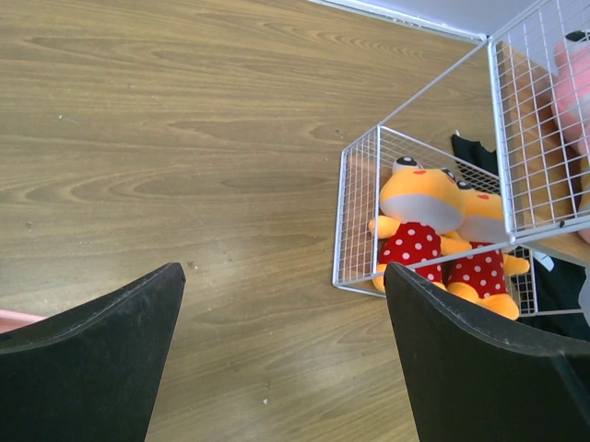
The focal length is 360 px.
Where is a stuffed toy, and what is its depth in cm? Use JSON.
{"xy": [420, 202], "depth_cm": 45.2}
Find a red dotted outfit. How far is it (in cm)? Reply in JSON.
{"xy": [480, 271], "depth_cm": 48.9}
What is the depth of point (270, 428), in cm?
37.9
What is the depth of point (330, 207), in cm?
48.8
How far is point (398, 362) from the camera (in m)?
0.476
